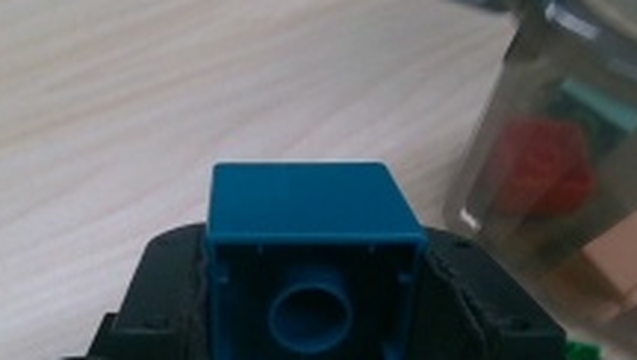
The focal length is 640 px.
3D dist point column 561, row 172 to point column 378, row 54 ... 0.138 m
d(point column 255, row 314, point column 296, row 326) ... 0.006 m
range to point column 175, row 143 ... 0.270 m
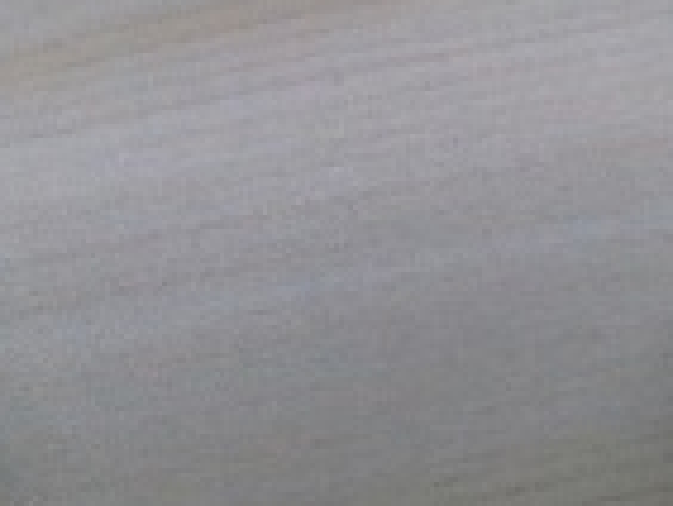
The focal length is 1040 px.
3D dist point column 336, row 489 to point column 389, row 274 ... 0.023 m
d(point column 312, row 474, point column 641, row 83) ... 0.059 m
range to point column 322, row 393 ... 0.103 m
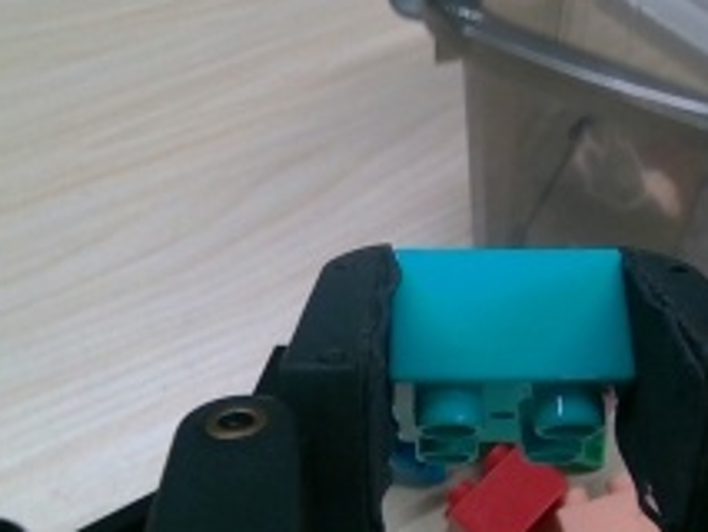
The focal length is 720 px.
3D dist point column 596, row 314 to point column 34, row 327 ... 0.245 m
d(point column 327, row 118, point column 689, row 430) ... 0.282 m
range to point column 327, row 118 ... 0.339 m
